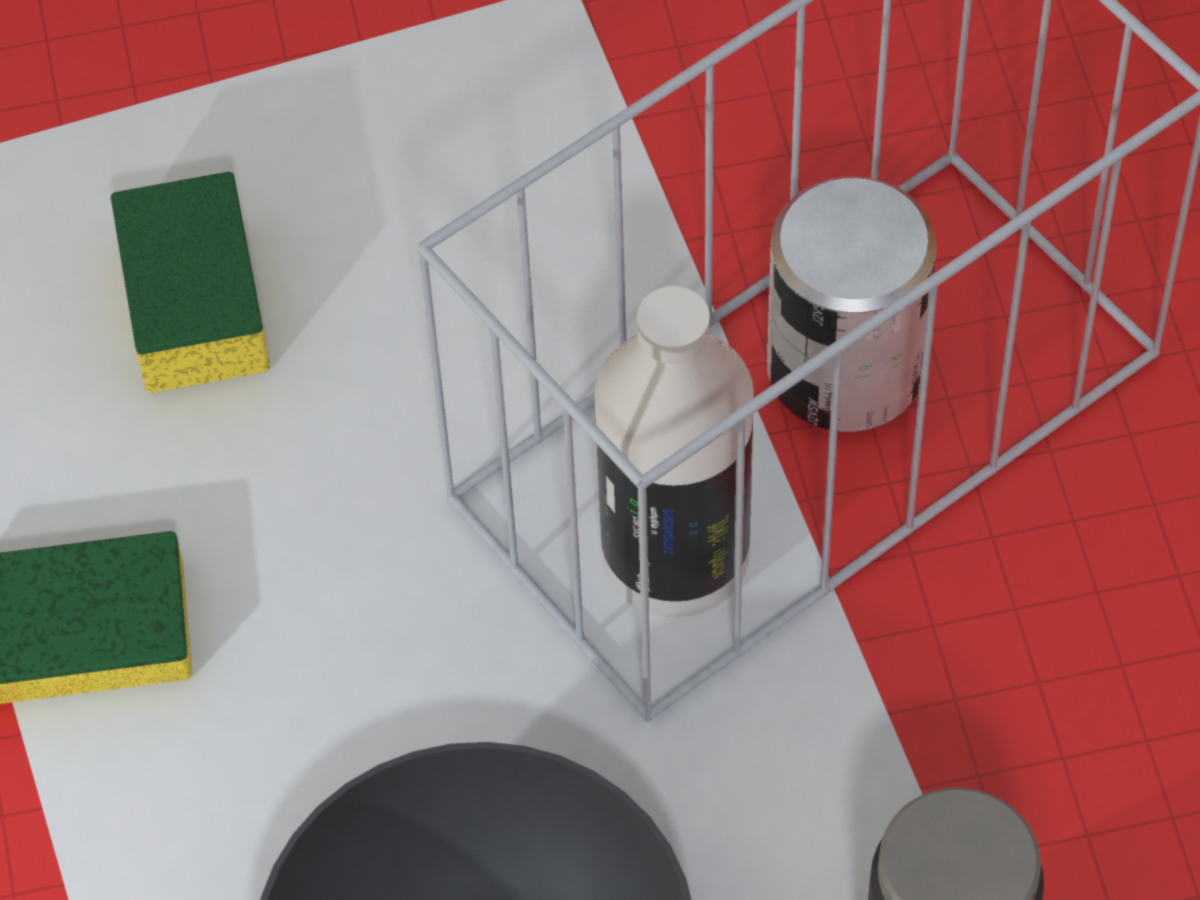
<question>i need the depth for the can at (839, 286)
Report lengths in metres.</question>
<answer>1.59</answer>
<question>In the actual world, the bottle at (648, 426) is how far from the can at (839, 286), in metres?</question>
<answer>0.13</answer>
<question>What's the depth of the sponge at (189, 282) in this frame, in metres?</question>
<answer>1.68</answer>
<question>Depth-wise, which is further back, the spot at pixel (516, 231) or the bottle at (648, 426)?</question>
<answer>spot at pixel (516, 231)</answer>
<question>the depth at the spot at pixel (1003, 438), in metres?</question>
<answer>1.68</answer>
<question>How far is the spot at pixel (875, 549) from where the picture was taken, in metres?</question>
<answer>1.64</answer>
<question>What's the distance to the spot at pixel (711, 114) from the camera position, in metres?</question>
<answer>1.56</answer>
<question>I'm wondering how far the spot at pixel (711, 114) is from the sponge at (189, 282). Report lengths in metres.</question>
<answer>0.28</answer>
